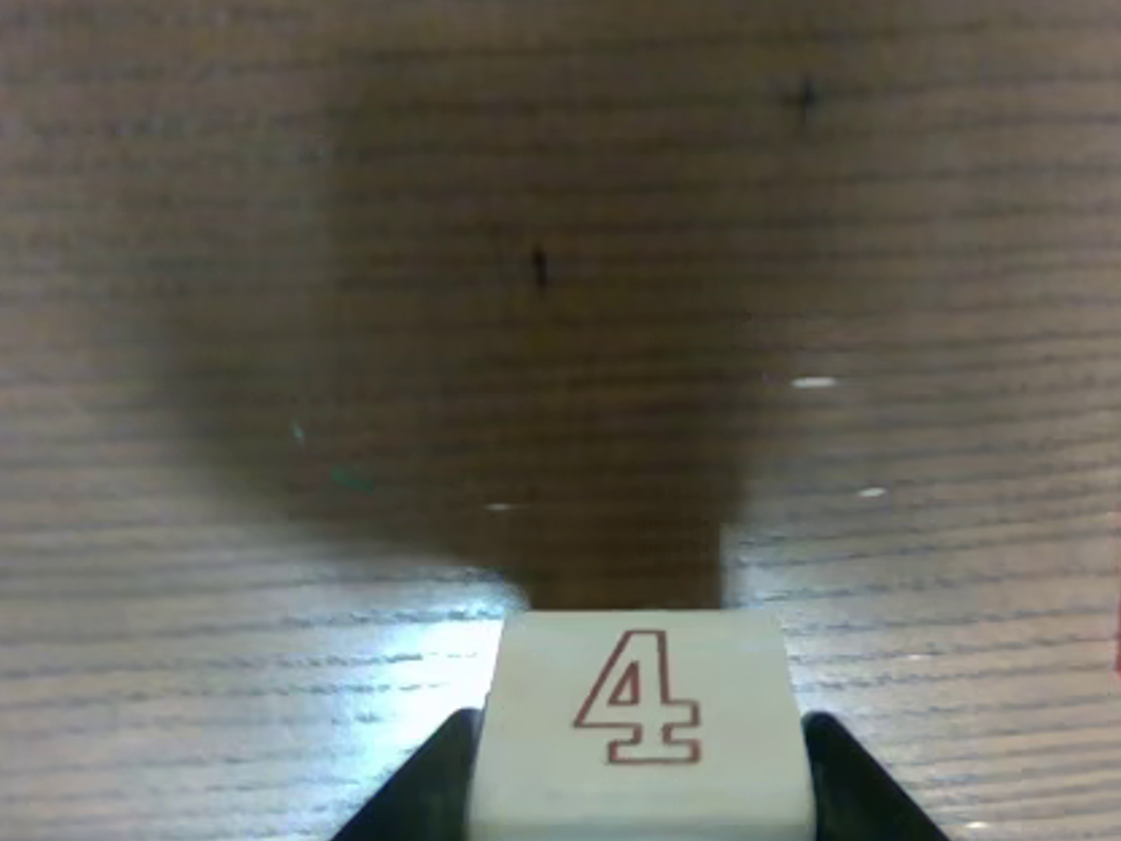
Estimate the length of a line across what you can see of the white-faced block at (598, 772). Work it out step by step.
Physical span: about 2.9 cm
Endpoints: (475, 772), (809, 772)
Apparent span = 809 - 475 = 334 px
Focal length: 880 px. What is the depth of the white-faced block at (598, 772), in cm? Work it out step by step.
Depth = focal length * physical span / apparent span = 880 * 2.9 / 334 = 7.6 cm
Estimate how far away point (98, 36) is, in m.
0.10
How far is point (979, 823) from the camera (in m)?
0.14
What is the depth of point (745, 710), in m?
0.08
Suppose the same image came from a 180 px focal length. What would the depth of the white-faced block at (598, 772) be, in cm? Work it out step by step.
Depth = focal length * physical span / apparent span = 180 * 2.9 / 334 = 1.6 cm
